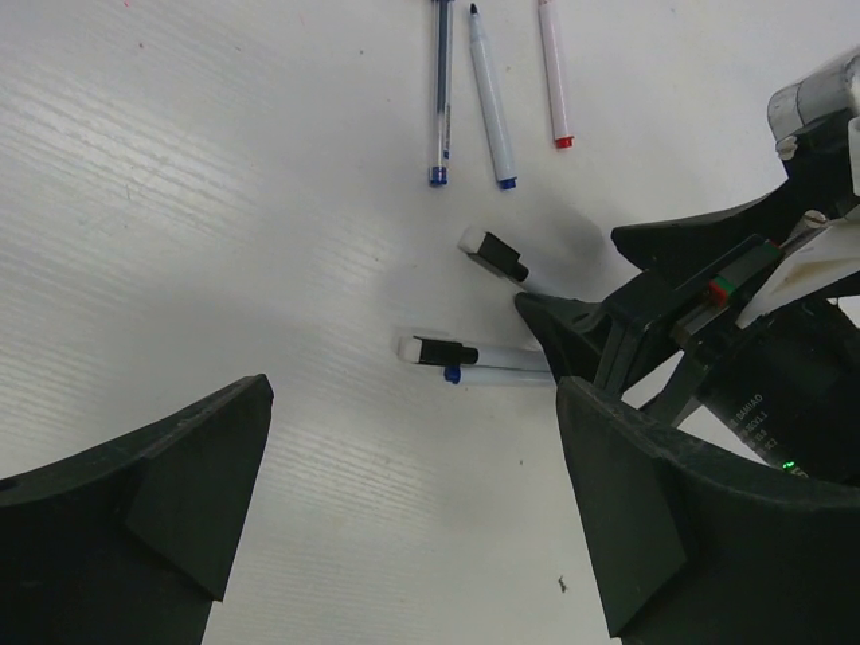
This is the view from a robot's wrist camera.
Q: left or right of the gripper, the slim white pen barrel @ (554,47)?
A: right
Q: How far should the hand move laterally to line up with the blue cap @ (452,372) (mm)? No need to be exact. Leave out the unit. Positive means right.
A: 15
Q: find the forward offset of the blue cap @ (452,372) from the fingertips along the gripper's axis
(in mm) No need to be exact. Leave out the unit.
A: 68
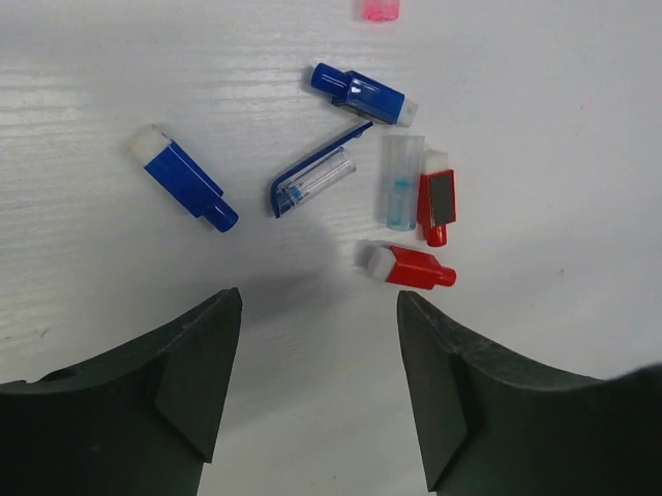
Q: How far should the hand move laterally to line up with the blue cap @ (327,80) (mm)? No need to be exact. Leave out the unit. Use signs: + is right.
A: 4
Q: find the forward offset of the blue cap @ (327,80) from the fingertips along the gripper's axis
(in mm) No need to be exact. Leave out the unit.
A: 53
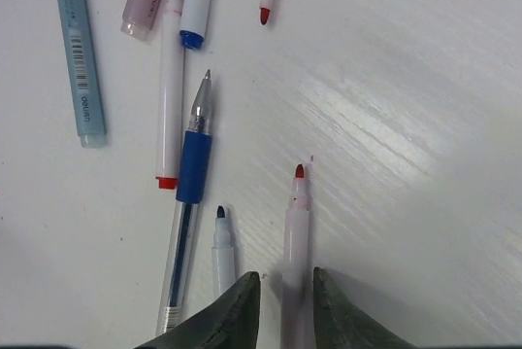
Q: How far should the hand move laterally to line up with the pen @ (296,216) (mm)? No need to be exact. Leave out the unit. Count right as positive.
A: 4
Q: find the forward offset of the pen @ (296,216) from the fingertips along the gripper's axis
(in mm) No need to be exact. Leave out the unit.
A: 15
